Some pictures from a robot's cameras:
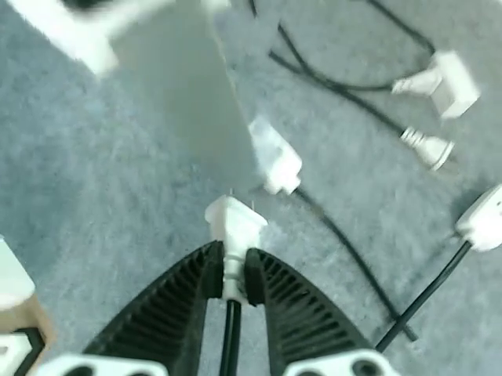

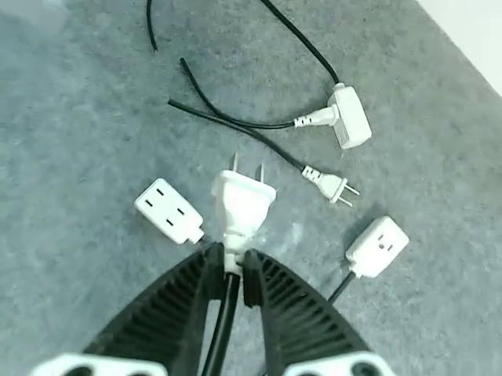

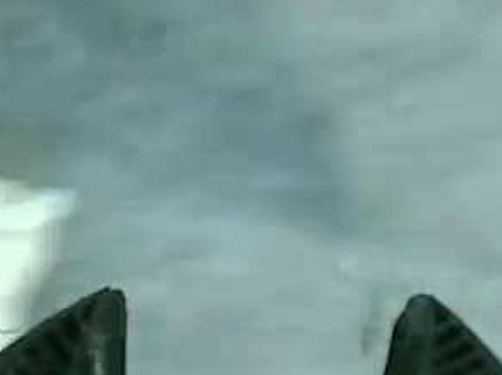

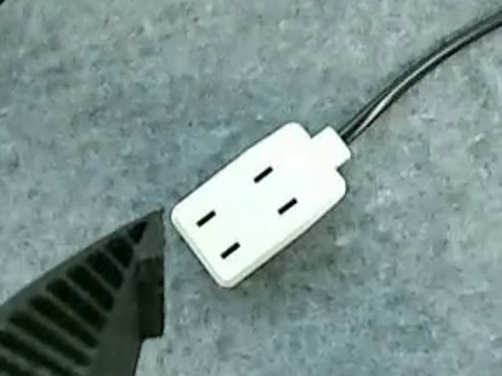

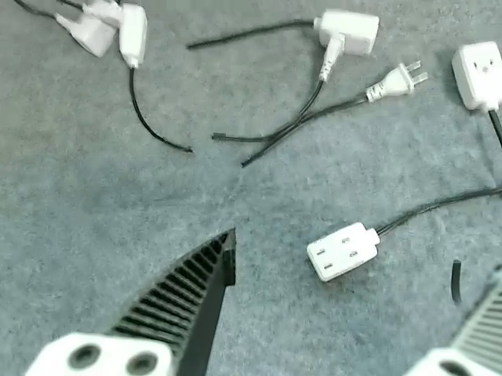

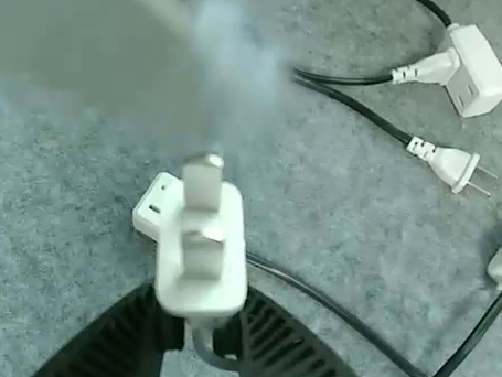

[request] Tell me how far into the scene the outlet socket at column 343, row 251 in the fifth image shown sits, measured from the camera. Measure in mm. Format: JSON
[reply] {"estimate_mm": 274}
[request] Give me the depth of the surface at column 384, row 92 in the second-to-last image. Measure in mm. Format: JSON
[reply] {"estimate_mm": 311}
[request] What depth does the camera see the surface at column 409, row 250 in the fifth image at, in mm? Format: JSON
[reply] {"estimate_mm": 284}
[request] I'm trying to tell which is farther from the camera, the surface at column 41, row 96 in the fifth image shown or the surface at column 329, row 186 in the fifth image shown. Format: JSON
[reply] {"estimate": "surface at column 41, row 96 in the fifth image shown"}
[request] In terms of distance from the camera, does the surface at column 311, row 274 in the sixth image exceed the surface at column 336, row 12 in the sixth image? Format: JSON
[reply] {"estimate": false}
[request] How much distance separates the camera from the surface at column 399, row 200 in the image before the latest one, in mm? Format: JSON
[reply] {"estimate_mm": 293}
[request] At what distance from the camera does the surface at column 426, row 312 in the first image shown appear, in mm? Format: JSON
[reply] {"estimate_mm": 242}
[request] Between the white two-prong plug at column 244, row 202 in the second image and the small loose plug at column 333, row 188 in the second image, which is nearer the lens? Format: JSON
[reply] {"estimate": "white two-prong plug"}
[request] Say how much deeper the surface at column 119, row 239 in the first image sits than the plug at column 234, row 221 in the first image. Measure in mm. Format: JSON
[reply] {"estimate_mm": 90}
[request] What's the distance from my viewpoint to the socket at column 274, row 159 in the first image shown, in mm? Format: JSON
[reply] {"estimate_mm": 248}
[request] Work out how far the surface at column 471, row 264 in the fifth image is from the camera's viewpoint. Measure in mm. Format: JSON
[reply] {"estimate_mm": 274}
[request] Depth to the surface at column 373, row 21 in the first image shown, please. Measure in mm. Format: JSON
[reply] {"estimate_mm": 340}
